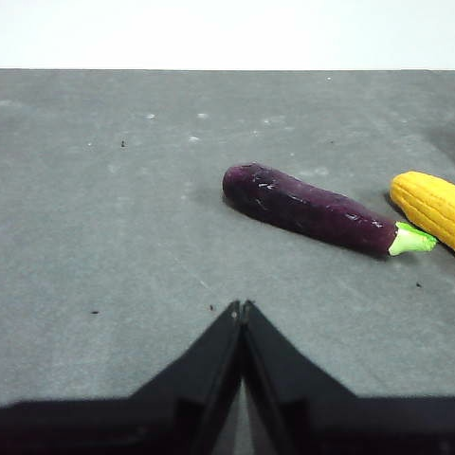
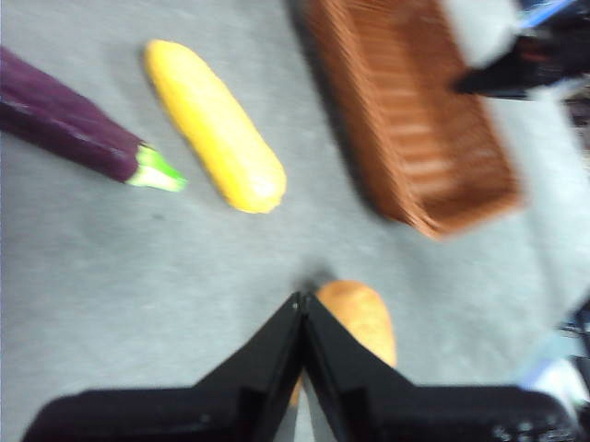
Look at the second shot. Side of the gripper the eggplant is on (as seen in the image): left
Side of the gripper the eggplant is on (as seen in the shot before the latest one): right
